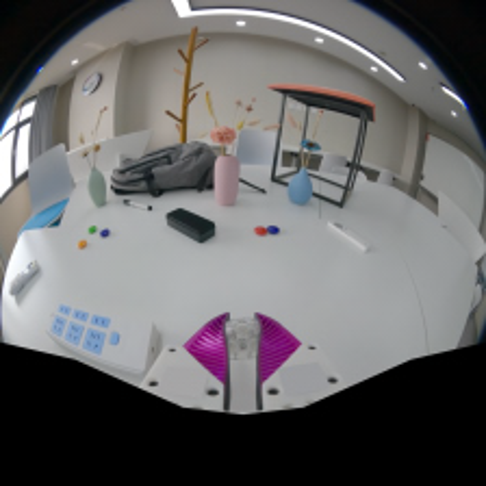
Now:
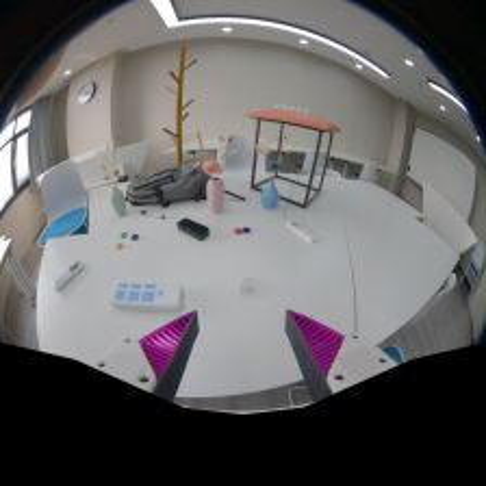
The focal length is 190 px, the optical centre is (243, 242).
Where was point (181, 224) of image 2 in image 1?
[173, 217]
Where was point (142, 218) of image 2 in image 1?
[123, 208]
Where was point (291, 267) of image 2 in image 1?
[350, 291]
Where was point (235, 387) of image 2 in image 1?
out of view
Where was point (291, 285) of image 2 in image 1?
[355, 322]
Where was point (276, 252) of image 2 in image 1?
[323, 266]
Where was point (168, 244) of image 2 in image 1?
[148, 245]
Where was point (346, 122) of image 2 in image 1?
hidden
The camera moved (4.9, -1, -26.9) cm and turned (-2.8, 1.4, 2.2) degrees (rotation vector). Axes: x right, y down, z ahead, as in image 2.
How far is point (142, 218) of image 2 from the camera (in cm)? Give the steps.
In image 1: (123, 208)
Lens distortion: too large to triangulate
Estimated depth ≈ 79.5 cm
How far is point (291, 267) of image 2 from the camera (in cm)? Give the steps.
In image 1: (350, 291)
Lens distortion: too large to triangulate
Estimated depth ≈ 60.4 cm
